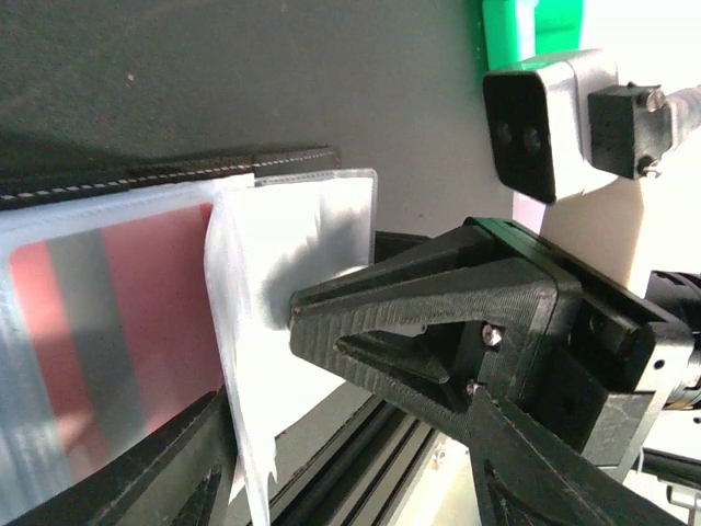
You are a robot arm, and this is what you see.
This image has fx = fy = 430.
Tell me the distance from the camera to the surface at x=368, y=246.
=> approx. 185 mm
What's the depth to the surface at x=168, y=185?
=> approx. 111 mm
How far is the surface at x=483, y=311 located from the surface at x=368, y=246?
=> approx. 70 mm
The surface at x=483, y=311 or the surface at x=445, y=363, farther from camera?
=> the surface at x=445, y=363
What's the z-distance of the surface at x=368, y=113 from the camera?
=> approx. 212 mm
